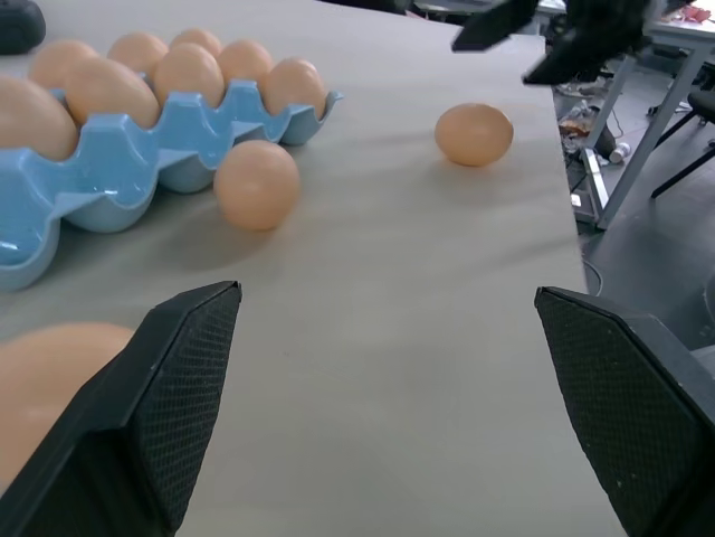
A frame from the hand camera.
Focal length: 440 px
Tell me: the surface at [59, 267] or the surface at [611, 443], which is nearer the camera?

the surface at [611, 443]

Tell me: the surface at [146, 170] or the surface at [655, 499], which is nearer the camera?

the surface at [655, 499]

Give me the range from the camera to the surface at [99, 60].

21.7 cm

